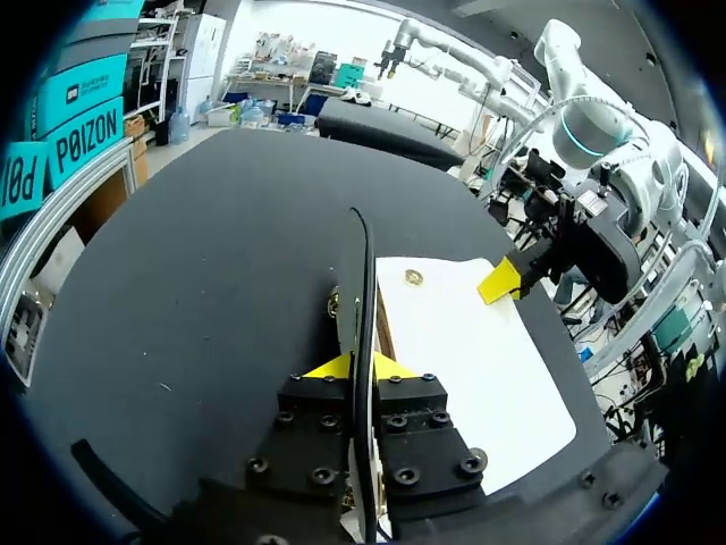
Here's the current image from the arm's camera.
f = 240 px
farther one between point (441, 236) and point (194, 426) = Point (441, 236).
depth of point (458, 162) = 102 cm.
point (171, 153) depth estimate = 206 cm.
point (401, 223) depth beyond point (191, 252) = 14 cm.
point (245, 260) distance to camera = 21 cm.
point (171, 153) ↔ point (191, 252) distance = 327 cm.
